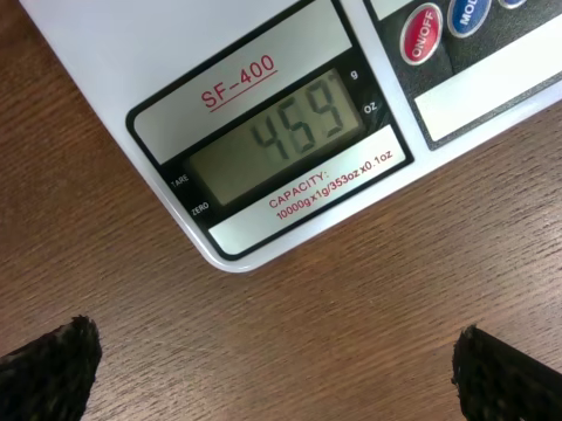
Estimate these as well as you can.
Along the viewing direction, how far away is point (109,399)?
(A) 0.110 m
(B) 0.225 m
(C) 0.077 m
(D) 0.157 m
D
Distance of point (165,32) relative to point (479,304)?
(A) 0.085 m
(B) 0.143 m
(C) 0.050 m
B
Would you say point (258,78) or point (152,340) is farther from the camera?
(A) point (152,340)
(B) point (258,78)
A
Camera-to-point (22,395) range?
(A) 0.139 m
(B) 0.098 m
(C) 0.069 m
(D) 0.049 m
C
